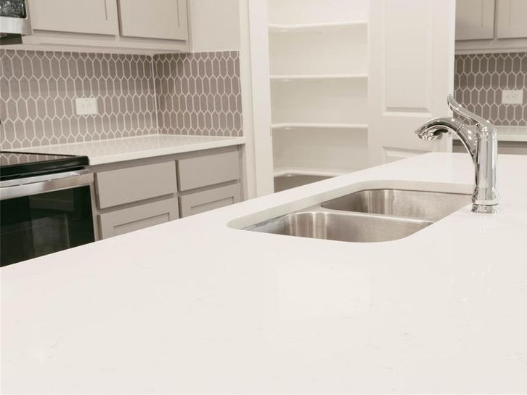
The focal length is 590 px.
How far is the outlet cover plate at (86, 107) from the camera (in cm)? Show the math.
Edges: (75, 106), (97, 106)
Actual size ≈ 12.6 cm
Size in pixels = 97 − 75 = 22 px
Distance = focal length × actual size ÷ size in pixels = 590 × 12.6 ÷ 22 = 337.9 cm
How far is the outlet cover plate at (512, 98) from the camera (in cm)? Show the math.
Edges: (501, 97), (523, 97)
Actual size ≈ 14.9 cm
Size in pixels = 523 − 501 = 22 px
Distance = focal length × actual size ÷ size in pixels = 590 × 14.9 ÷ 22 = 399.6 cm
